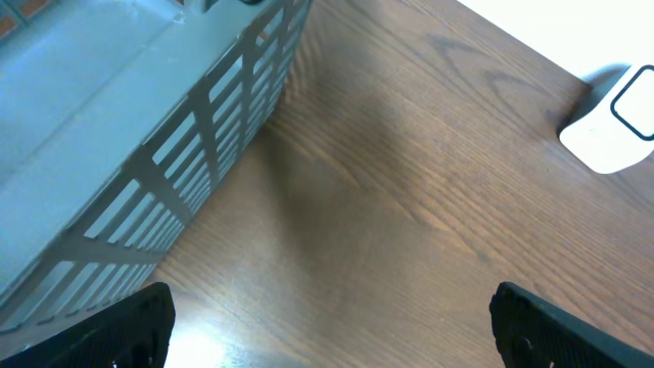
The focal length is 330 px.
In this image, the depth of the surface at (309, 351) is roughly 33 centimetres.
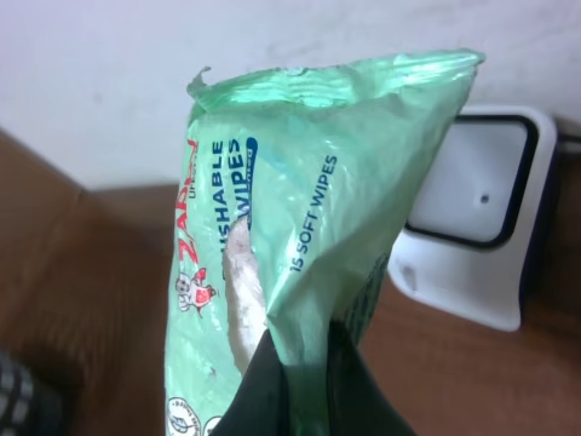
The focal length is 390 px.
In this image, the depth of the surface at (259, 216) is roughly 9 centimetres.
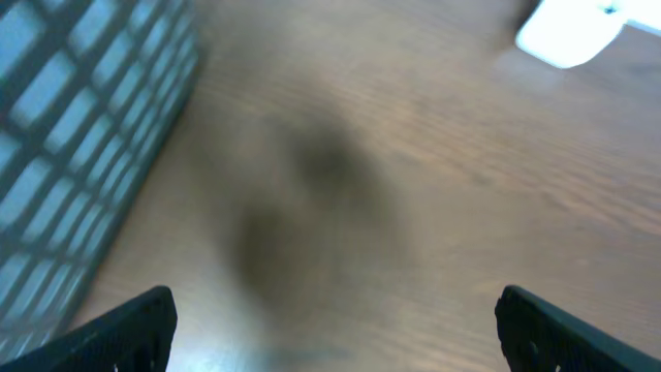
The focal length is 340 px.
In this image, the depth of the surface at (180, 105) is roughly 30 centimetres.
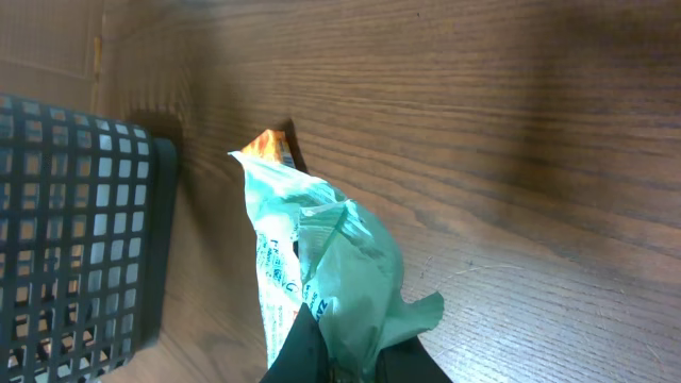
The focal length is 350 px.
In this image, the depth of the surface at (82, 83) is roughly 70 centimetres.
